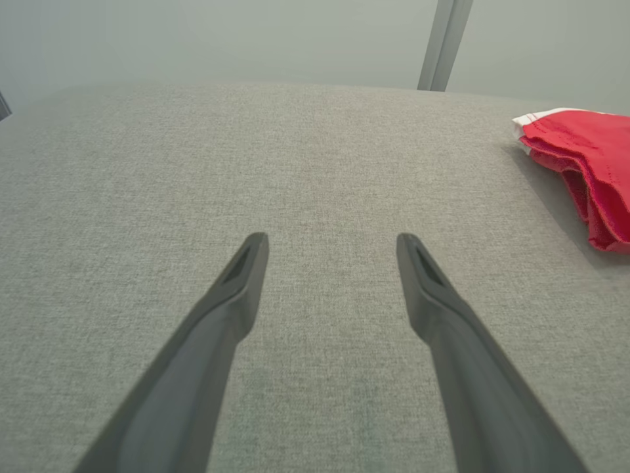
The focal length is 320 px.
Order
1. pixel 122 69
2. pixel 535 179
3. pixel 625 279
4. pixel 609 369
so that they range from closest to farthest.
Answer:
1. pixel 609 369
2. pixel 625 279
3. pixel 535 179
4. pixel 122 69

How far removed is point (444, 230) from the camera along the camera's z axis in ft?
0.676

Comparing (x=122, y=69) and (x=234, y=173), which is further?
(x=122, y=69)

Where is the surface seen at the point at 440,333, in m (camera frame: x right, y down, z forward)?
(0.031, 0.024, 0.078)

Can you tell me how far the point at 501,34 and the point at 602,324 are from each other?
2.203ft

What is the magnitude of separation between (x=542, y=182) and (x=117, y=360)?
1.005 ft

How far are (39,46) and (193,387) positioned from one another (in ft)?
2.659

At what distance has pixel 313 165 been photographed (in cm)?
24.6

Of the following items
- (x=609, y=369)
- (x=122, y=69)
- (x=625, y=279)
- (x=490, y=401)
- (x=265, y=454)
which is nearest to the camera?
(x=490, y=401)

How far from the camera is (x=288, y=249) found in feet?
0.619

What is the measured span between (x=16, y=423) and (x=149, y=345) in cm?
5.7

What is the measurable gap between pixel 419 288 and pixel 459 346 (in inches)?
0.76

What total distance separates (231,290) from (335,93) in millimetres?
319

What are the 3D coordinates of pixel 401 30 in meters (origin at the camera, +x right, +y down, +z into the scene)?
(0.171, -0.407, 0.614)

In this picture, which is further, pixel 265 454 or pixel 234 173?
pixel 234 173

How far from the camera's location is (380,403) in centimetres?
14.0

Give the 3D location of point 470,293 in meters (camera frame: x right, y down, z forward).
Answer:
(0.086, 0.032, 0.176)

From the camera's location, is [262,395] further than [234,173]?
No

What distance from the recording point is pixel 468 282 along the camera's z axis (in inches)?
7.12

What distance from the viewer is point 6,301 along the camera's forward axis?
0.158 meters

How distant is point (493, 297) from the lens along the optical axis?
0.575 ft

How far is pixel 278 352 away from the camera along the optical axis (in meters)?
0.151

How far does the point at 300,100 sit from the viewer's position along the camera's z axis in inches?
13.00
